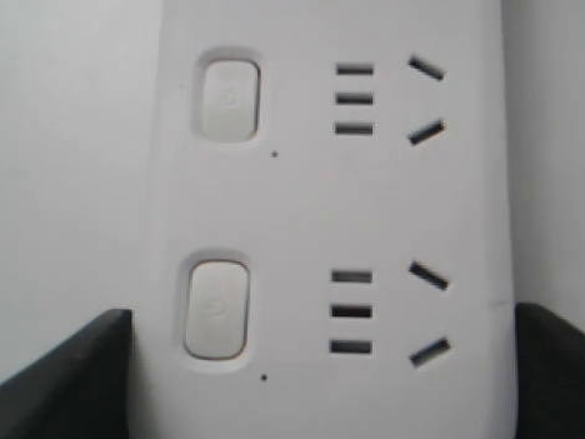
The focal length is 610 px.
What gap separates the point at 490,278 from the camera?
0.339ft

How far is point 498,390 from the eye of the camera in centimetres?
10.0

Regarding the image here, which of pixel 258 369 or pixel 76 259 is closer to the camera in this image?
pixel 258 369

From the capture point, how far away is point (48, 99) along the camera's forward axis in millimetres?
155

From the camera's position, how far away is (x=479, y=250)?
10.4 centimetres

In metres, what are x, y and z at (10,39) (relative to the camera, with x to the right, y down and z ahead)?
(-0.071, -0.046, 0.159)

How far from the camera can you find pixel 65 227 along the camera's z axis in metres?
0.148

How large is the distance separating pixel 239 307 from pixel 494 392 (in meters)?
0.044

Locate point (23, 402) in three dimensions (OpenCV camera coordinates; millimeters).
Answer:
(-36, 24, 84)

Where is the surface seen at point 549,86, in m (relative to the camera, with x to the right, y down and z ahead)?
(0.063, -0.032, 0.149)

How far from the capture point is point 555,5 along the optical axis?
15.4cm

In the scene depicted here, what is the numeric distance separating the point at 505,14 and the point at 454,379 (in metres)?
0.099

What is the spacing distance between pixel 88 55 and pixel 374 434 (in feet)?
0.378

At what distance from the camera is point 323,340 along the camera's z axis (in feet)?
0.336

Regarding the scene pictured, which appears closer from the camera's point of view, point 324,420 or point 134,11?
point 324,420

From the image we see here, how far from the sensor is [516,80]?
0.491 feet

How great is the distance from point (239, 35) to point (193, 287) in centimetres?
4.8

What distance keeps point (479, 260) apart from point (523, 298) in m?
0.040

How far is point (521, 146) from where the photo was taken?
5.73 inches

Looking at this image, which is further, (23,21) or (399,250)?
(23,21)

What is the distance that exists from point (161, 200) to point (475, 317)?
0.189 ft
